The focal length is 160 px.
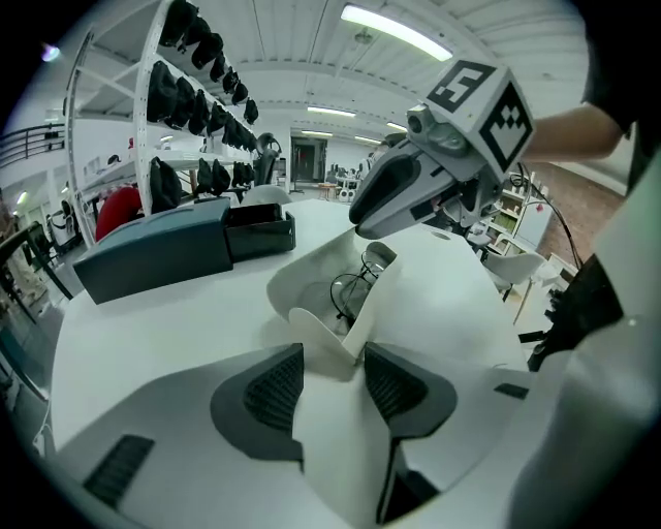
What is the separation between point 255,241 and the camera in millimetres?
195

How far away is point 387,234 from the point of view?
152 mm

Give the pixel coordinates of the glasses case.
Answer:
(307,281)

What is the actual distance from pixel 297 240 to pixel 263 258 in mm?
83

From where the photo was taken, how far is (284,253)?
23.1cm

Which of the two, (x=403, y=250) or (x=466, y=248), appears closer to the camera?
(x=403, y=250)

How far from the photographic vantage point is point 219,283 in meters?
0.16

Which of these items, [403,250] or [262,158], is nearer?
[403,250]

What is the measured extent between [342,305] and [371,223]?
8.4cm

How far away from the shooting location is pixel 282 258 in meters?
0.22

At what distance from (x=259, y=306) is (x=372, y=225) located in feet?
0.45

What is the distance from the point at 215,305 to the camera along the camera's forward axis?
0.448 feet

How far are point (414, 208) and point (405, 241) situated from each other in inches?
9.00

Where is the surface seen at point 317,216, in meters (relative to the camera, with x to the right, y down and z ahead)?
(-0.046, -0.143, 0.428)

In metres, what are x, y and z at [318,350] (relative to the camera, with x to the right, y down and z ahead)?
(-0.012, 0.065, 0.111)

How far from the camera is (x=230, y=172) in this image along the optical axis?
118.2cm

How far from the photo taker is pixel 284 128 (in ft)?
11.44

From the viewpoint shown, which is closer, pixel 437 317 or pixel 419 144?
pixel 419 144
